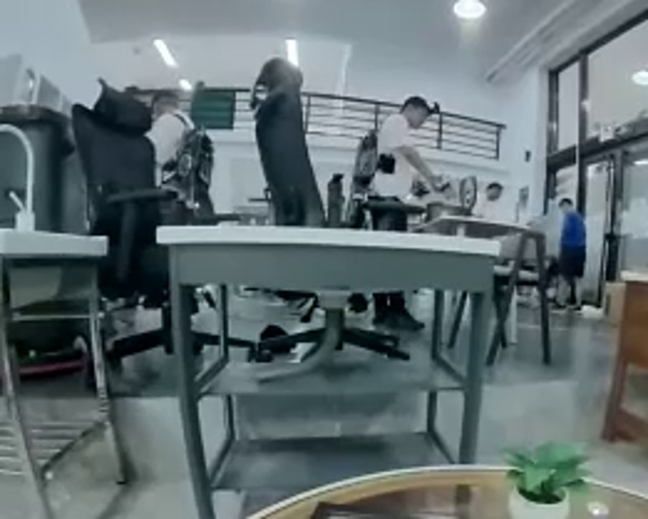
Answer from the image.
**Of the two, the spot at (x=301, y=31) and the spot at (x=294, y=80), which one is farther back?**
spot at (x=301, y=31)

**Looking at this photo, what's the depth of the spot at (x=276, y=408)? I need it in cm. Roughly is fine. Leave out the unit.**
117

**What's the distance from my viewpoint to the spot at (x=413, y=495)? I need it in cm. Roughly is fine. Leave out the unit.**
37

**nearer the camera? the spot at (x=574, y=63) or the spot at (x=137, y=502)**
spot at (x=137, y=502)

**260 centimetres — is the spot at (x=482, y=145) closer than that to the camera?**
no

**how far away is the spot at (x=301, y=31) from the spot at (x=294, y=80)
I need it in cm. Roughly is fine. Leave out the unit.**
622

